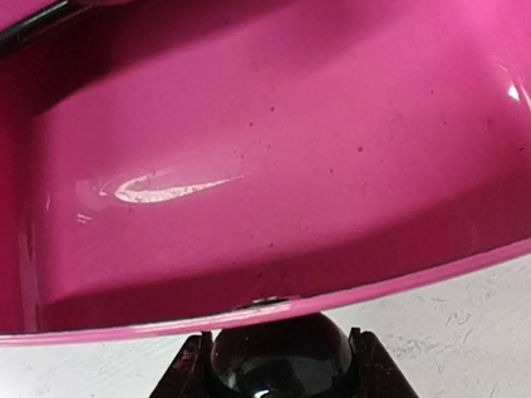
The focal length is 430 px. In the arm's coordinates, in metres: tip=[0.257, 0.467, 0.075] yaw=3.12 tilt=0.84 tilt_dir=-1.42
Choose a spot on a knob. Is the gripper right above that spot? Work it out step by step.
Knob: at (281, 372)
Where the gripper would land: (281, 352)
Offset right in the picture ≈ 0.004 m
Offset up in the picture ≈ -0.001 m
Picture right, in the arm's axes = (cos(yaw), sin(yaw)) = (cos(3.12), sin(3.12)) = (-1.000, 0.022)
Picture up, in the arm's axes = (-sin(yaw), cos(yaw)) = (-0.022, -1.000)
Move = offset right · picture right + offset up · picture up = 0.004 · (-1.000, 0.022) + (-0.001) · (-0.022, -1.000) = (-0.004, 0.001) m
New position = tip + move = (0.257, 0.467) + (-0.004, 0.001) = (0.253, 0.468) m
Length of the move = √((-0.004)² + 0.001²) = 0.004 m
Lined up (within 0.02 m)? 0.004 < 0.02, so yes
